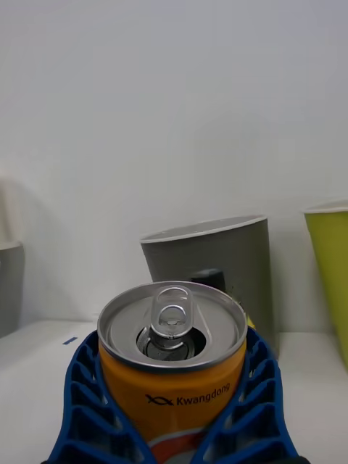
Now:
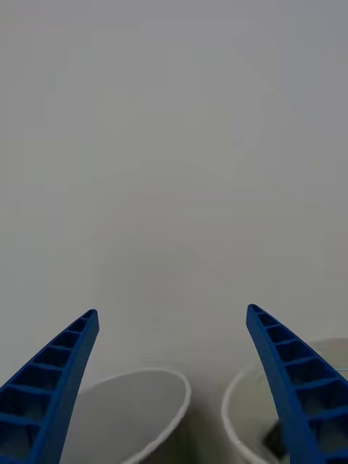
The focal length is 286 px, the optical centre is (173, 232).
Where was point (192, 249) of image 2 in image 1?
[281, 116]
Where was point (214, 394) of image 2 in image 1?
[282, 238]
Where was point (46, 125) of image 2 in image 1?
[159, 9]
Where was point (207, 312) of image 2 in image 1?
[286, 170]
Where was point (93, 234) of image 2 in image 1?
[194, 108]
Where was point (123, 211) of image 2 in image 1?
[223, 86]
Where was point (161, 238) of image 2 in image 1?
[254, 108]
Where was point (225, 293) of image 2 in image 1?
[304, 154]
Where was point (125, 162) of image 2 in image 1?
[229, 41]
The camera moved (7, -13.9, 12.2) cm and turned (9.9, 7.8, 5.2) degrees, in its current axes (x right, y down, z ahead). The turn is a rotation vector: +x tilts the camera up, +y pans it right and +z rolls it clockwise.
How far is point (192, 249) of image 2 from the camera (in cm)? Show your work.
Same point in image 1: (281, 116)
Lens distortion: small
Corrected for the turn = (281, 116) rotated by (-9.9, -7.8, -5.2) degrees = (226, 167)
Parallax in y = 167 - 249 = -82 px
Pixels from centre = 167 - 232 = -65 px
Depth = (focal length × move down - pixels from centre × move ahead) / parallax = (286 × (-13.9) - (-65) × 12.2) / (-82) = (-3975.4 - (-793)) / (-82) = -3182.4 / (-82) = 38.8 cm
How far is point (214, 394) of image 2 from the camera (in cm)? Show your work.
Same point in image 1: (282, 238)
Lens distortion: small
Corrected for the turn = (282, 238) rotated by (-9.9, -7.8, -5.2) degrees = (243, 279)
Parallax in y = 279 - 394 = -115 px
Pixels from centre = 279 - 232 = 47 px
Depth = (focal length × move down - pixels from centre × move ahead) / parallax = (286 × (-13.9) - 47 × 12.2) / (-115) = (-3975.4 - 573.4) / (-115) = -4548.8 / (-115) = 39.6 cm
